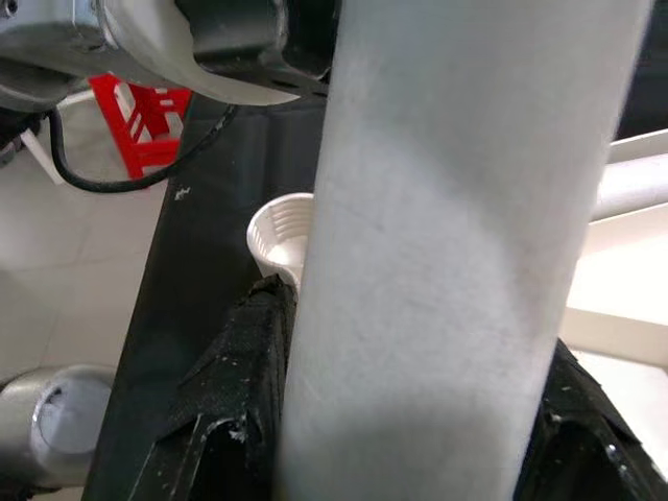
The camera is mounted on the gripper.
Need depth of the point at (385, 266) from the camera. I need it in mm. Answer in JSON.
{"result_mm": 54}

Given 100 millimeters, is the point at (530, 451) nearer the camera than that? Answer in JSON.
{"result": true}

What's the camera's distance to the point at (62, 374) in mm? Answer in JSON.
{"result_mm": 326}

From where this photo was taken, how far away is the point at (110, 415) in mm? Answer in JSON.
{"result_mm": 219}

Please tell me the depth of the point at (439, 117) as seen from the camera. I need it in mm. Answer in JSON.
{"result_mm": 51}

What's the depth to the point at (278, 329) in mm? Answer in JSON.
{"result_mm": 76}

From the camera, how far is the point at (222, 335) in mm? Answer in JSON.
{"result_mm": 74}

